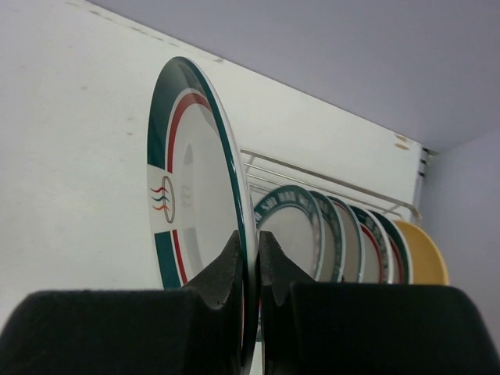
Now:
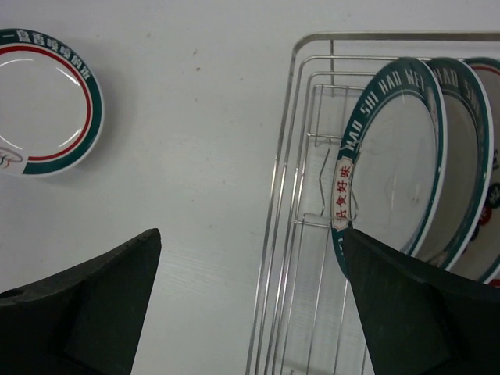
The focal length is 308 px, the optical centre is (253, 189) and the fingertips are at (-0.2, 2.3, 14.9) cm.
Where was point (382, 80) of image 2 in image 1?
[282, 192]
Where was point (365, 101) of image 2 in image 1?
[266, 201]
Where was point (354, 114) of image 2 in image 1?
[257, 207]
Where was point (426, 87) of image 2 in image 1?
[312, 211]
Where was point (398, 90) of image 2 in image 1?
[292, 203]
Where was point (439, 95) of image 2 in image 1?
[320, 218]
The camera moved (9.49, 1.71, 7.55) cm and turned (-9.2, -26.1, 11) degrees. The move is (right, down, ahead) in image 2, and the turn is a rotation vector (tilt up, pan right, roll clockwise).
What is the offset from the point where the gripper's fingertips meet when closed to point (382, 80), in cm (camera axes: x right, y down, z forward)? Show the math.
In image 1: (282, 192)
Lens distortion: small
Without the rotation = (282, 192) rotated by (9.2, 26.1, -11) degrees = (437, 116)
Shift in x = 437 - 382 = 55 px
Pixels from centre = 437 - 253 = 184 px
Depth = (focal length * move right - pixels from centre * move ahead) / shift = (308 * 9.49 - 184 * 7.55) / 55 = (2922.92 - 1389.2) / 55 = 1533.72 / 55 = 27.9 cm
Right of the camera ~ 11.7 cm
Down from the camera ~ -10.0 cm
Offset = (right, down, depth) - fingertips = (11.7, -10.0, 27.9) - (-0.2, 2.3, 14.9) = (11.9, -12.3, 13.0) cm
If I closed now, would that point be between the fingertips? no
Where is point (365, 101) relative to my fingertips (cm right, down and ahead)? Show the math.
In image 1: (266, 201)
Lens distortion: small
Without the rotation = (266, 201) rotated by (9.2, 26.1, -11) degrees = (418, 131)
Shift in x = 418 - 365 = 53 px
Pixels from centre = 418 - 253 = 165 px
Depth = (focal length * move right - pixels from centre * move ahead) / shift = (308 * 9.49 - 165 * 7.55) / 53 = (2922.92 - 1245.75) / 53 = 1677.17 / 53 = 31.6 cm
Right of the camera = (x - centre x) * depth / focal length = (365 - 253) * 31.6 / 308 = 11.5 cm
Down from the camera = (y - centre y) * depth / focal length = (101 - 189) * 31.6 / 308 = -9.0 cm
Offset = (right, down, depth) - fingertips = (11.5, -9.0, 31.6) - (-0.2, 2.3, 14.9) = (11.7, -11.3, 16.7) cm
If I closed now, would that point be between the fingertips? no
